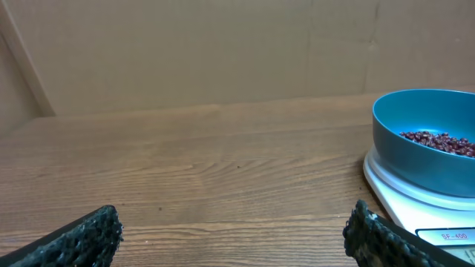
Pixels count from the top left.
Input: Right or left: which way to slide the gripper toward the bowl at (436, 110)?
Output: right
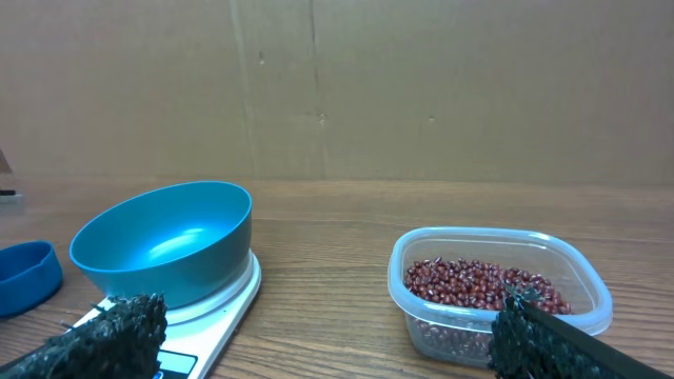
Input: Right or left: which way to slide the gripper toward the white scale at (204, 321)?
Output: left
